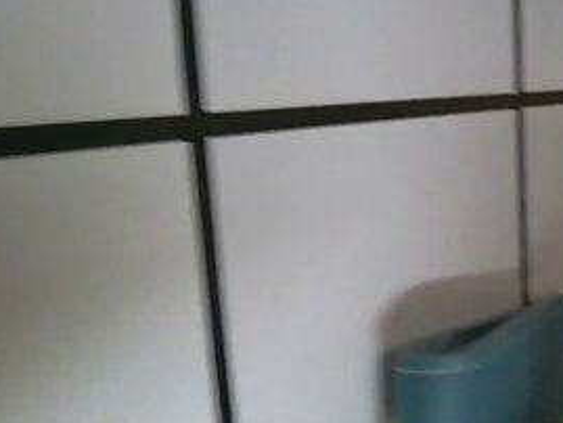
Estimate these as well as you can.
(1) How far is point 212,413 from where the picture was taken, in metres?
Solution: about 0.135 metres
(2) Range to point 543,34, in metres?
Solution: about 0.207 metres
(3) In this picture, how far from the camera is point 381,57, in metres?
Solution: about 0.161 metres
(4) Compare the depth of point 423,88 and point 128,237. Which is farther?
Solution: point 423,88
(5) What depth does the camera see point 176,59 at, in metres?
Solution: about 0.128 metres
